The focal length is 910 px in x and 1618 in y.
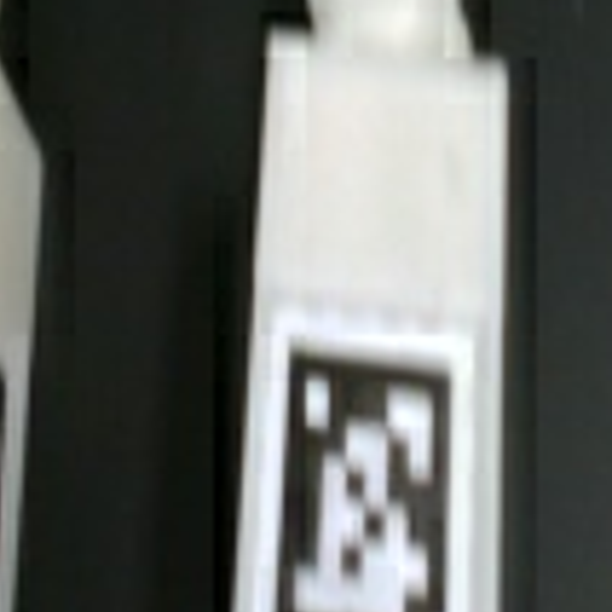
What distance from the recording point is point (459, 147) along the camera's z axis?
0.11 meters

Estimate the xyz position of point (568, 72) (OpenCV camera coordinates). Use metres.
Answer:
(0.043, -0.021, 0.146)

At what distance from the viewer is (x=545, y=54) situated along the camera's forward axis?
0.482 feet

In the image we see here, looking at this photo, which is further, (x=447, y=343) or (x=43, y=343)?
(x=43, y=343)

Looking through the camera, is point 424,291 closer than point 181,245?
Yes

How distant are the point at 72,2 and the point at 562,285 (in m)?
0.08

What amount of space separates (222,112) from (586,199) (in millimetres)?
59

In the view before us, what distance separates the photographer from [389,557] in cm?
10.4

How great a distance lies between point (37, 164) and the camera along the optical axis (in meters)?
0.14

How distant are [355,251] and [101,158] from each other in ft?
0.18

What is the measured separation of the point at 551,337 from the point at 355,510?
0.160 feet

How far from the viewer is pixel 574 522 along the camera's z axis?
13.6cm

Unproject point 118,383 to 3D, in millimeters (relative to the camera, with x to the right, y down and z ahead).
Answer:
(-29, 7, 142)

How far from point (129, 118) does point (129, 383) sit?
2.5 centimetres

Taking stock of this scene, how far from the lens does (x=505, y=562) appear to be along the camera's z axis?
0.14 metres

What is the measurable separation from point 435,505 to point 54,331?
6.7 centimetres

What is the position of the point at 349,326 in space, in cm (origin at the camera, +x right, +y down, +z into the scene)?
(0.5, 0.1, 10.9)

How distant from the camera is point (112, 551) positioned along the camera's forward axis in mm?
138

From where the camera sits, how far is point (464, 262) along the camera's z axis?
0.357ft

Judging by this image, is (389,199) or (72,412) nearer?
(389,199)

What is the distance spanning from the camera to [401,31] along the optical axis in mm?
116
